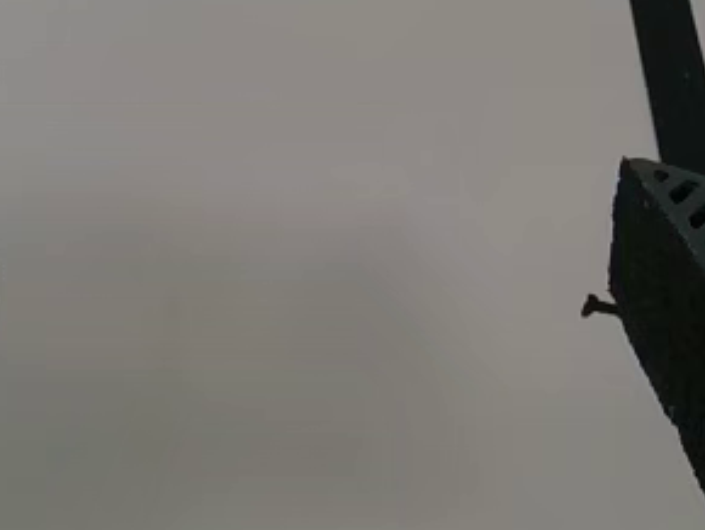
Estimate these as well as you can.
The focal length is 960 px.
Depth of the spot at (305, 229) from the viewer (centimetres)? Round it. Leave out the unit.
33
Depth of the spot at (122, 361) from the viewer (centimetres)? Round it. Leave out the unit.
31
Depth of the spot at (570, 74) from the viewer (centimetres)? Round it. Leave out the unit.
37
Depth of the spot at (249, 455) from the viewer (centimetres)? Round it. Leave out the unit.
29
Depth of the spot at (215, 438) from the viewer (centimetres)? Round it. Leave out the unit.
29
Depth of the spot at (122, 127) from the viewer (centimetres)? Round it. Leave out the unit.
36
